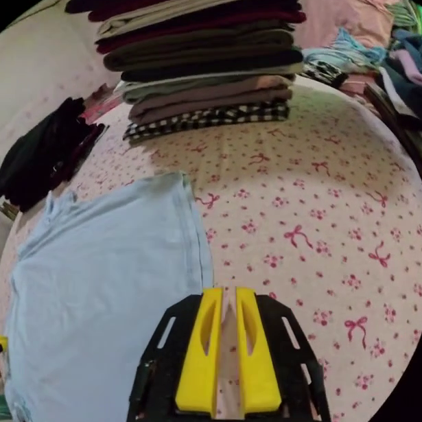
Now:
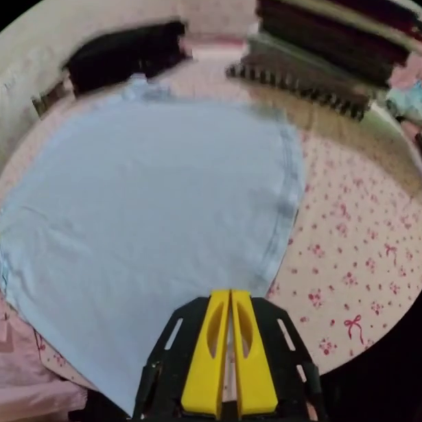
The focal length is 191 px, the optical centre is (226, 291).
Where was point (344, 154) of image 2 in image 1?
[269, 193]
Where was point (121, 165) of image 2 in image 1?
[62, 318]
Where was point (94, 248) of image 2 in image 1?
[72, 406]
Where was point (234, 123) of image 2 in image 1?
[134, 221]
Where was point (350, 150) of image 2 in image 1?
[277, 179]
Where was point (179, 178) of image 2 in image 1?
[100, 330]
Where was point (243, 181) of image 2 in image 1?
[148, 318]
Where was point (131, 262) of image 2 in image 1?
[97, 419]
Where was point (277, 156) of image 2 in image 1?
[180, 257]
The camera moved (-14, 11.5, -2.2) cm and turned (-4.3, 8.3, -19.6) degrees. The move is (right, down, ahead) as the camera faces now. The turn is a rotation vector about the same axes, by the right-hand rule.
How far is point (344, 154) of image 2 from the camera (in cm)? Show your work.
Match in image 1: (269, 193)
Lens distortion: too large to triangulate
Depth by eye ≈ 24.4 cm
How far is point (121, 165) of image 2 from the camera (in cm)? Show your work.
Match in image 1: (62, 318)
Lens distortion: too large to triangulate
Depth by eye ≈ 22.2 cm
